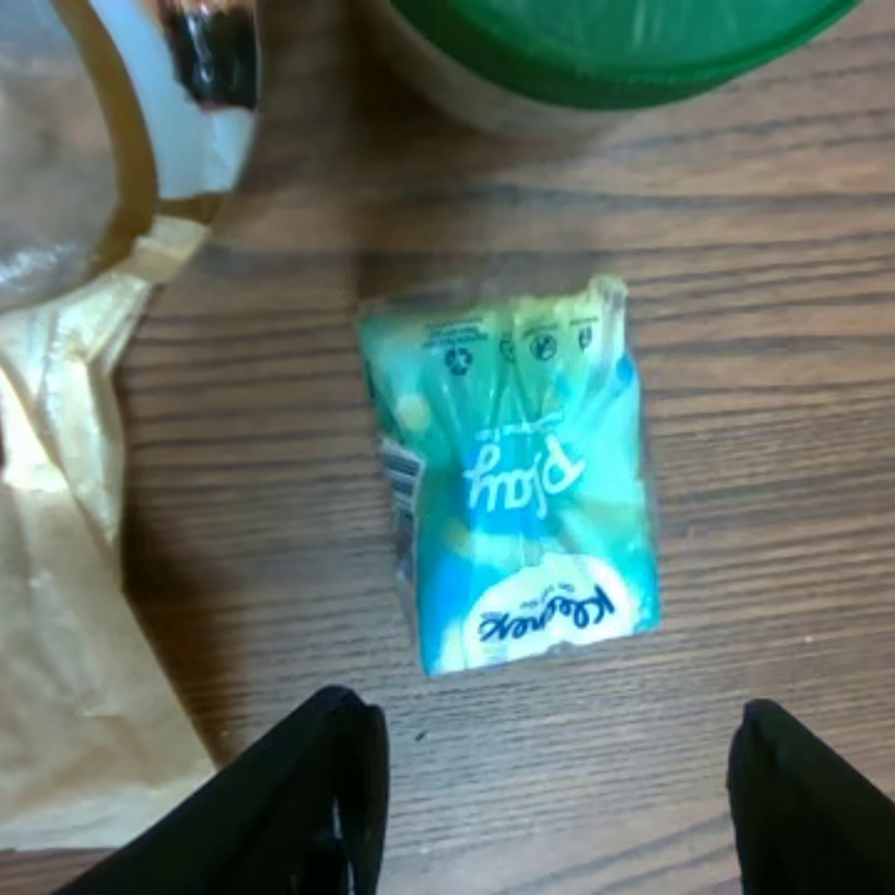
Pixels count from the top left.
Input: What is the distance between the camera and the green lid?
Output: 3.1 inches
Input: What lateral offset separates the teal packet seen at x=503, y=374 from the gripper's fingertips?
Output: left 0.3 inches
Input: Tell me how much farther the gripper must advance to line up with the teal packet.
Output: 2.4 inches
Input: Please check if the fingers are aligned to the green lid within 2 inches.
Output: nope
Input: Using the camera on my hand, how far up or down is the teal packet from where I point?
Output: up 0.9 inches
